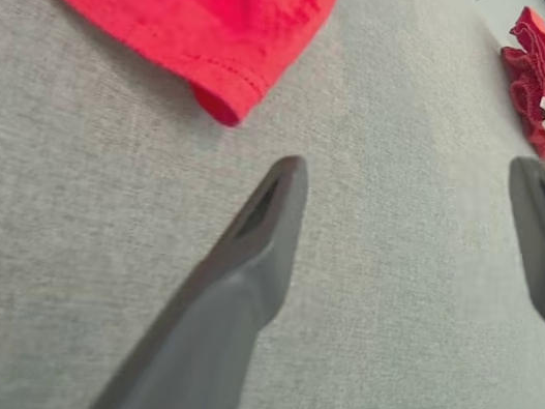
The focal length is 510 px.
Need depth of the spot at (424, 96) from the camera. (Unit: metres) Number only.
0.312
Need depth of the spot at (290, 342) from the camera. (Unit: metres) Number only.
0.211
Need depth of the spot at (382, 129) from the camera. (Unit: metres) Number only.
0.268
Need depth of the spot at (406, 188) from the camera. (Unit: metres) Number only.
0.272
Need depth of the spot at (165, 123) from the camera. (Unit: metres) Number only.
0.183
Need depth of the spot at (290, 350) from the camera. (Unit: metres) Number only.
0.211
